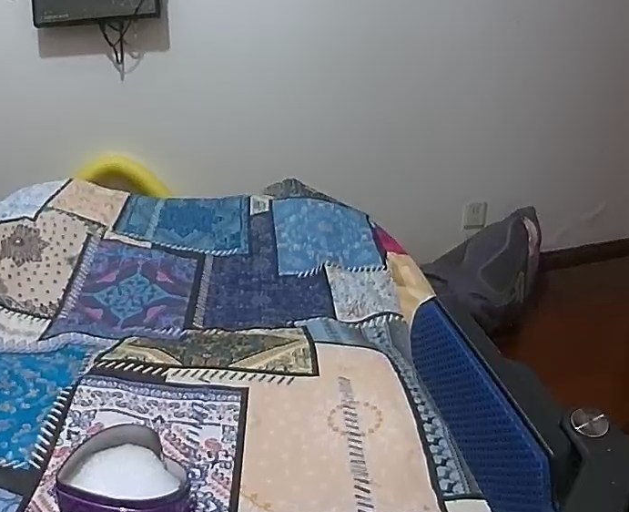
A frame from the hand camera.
**Question:** How far into the scene is the surface at <18, 31>, counting from the camera (cm)? Roughly is fine.
**Answer:** 146 centimeters.

**Question:** What is the depth value of the surface at <258, 159> (cm)? Roughly is fine.
**Answer:** 175 centimeters.

**Question:** Estimate how far from the lens the surface at <322, 179> is. Use cm. Roughly is fine.
**Answer:** 182 centimeters.

**Question:** Estimate the distance that separates the surface at <18, 31> and the surface at <284, 189>. Use cm. Roughly is fine.
**Answer:** 106 centimeters.

